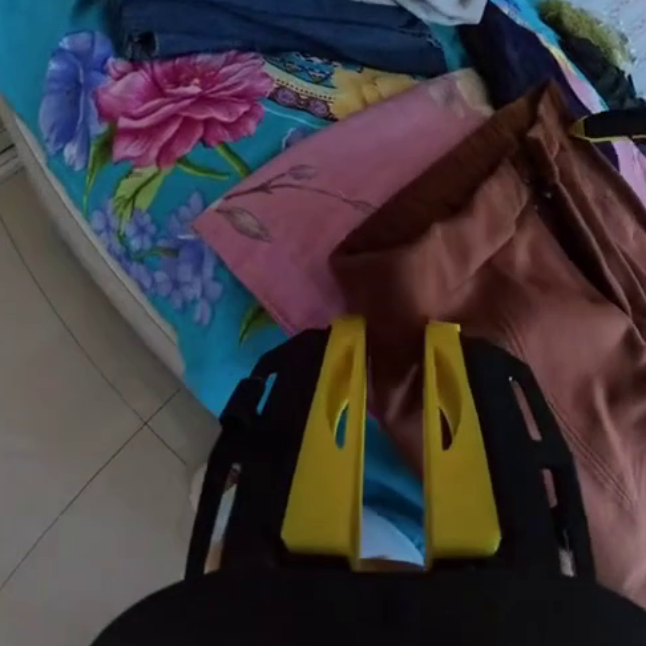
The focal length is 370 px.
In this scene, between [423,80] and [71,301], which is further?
[71,301]

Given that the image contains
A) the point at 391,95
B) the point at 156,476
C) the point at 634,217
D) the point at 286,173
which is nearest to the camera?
the point at 286,173

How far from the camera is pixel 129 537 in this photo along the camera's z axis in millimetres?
568

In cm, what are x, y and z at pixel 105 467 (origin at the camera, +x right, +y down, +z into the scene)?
(-39.4, 24.9, 59.1)

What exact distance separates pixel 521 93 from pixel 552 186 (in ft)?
0.490

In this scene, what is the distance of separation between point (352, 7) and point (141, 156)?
0.202 metres

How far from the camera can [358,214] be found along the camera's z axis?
20.8 centimetres

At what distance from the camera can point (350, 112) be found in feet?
0.785

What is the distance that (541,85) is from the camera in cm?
32.7

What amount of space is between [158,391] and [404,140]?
0.615 metres

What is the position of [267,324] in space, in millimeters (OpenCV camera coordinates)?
(-30, 1, 206)

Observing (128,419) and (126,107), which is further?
(128,419)

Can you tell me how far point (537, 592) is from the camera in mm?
43

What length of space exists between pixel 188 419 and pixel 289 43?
619 millimetres

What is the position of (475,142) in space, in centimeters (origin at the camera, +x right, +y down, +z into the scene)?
(11.1, -13.8, 24.8)

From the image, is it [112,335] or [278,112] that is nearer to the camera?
[278,112]

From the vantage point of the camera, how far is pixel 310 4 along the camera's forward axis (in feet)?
0.727

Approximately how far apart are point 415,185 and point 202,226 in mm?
128

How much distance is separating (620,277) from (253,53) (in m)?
0.357

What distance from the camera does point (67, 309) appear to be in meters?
0.641

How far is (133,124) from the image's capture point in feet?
0.680

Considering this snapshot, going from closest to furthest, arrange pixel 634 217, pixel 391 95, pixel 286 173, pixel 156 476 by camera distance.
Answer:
pixel 286 173 → pixel 391 95 → pixel 634 217 → pixel 156 476

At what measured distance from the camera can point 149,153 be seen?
0.683 feet
